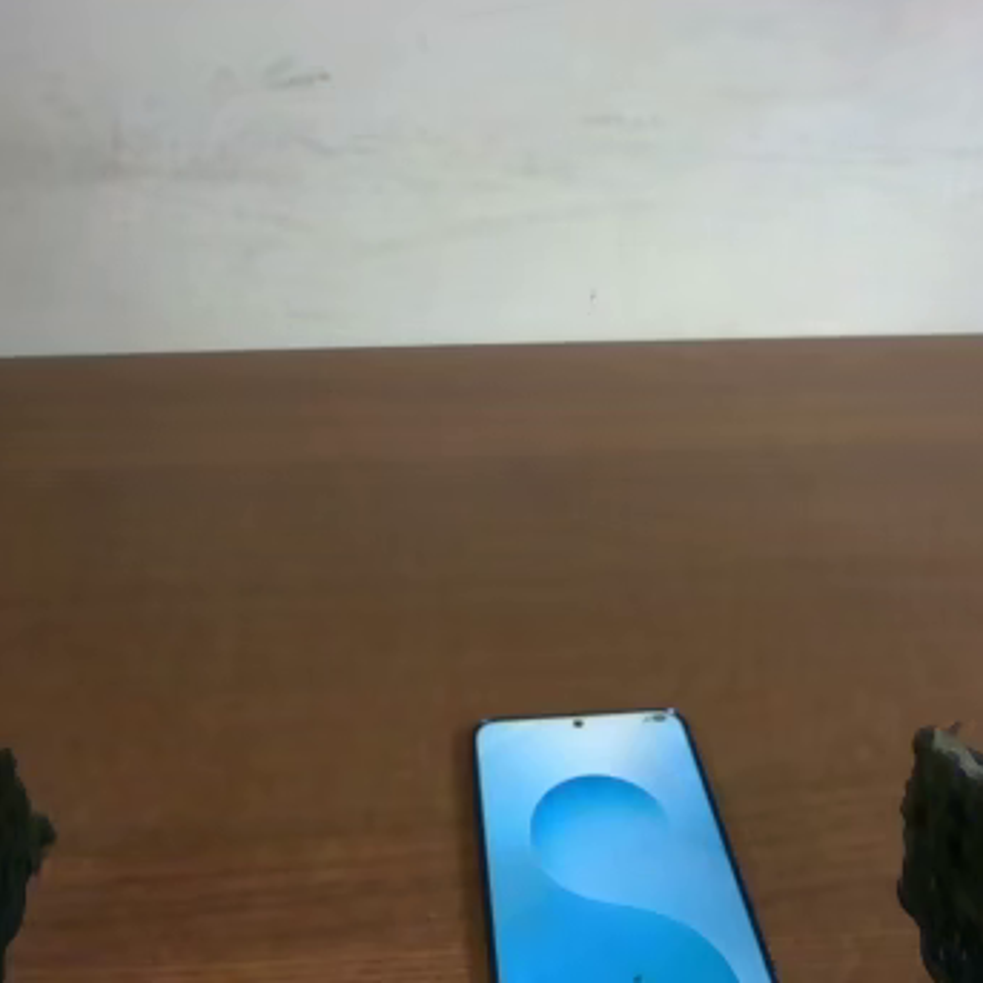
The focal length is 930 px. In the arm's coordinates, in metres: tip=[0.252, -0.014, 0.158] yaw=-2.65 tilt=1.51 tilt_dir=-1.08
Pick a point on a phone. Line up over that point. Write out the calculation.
Phone: pixel (617, 895)
Spot straight below the gripper: below the picture
Offset right in the picture ~ 0.043 m
Offset up in the picture ~ 0.108 m
Picture right, in the arm's axes = (cos(yaw), sin(yaw)) = (cos(-2.65), sin(-2.65)) = (-0.882, -0.472)
Picture up, in the arm's axes = (-sin(yaw), cos(yaw)) = (0.472, -0.882)
Move = offset right * picture right + offset up * picture up = 0.043 * (-0.882, -0.472) + 0.108 * (0.472, -0.882) = (0.013, -0.116) m
Goal = tip + move = (0.252, -0.014) + (0.013, -0.116) = (0.265, -0.130) m
Distance to move = sqrt(0.013**2 + (-0.116)**2) = 0.117 m
Lined up before the move (within 0.02 m)? 0.117 >= 0.02, so no
